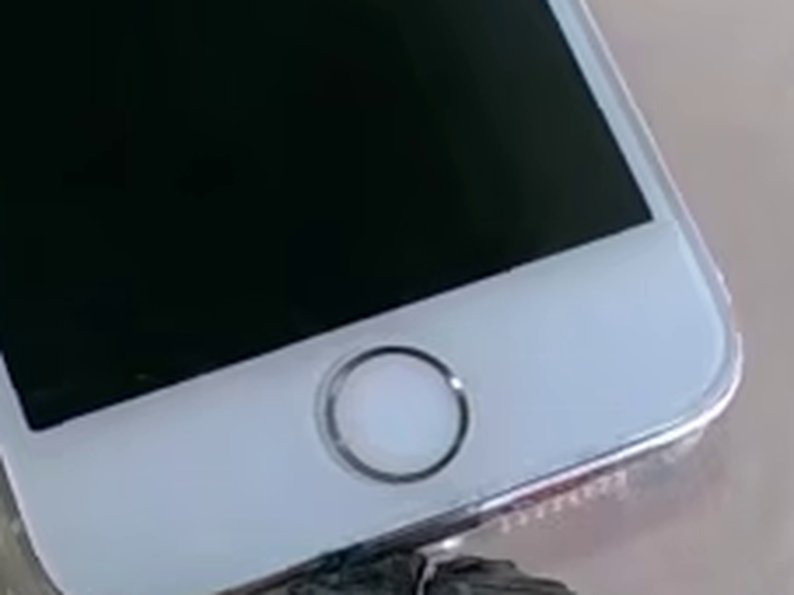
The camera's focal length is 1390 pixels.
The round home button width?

1.1 cm

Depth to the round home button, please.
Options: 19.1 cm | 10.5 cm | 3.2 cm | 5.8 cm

10.5 cm

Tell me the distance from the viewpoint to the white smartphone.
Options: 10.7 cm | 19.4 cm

10.7 cm

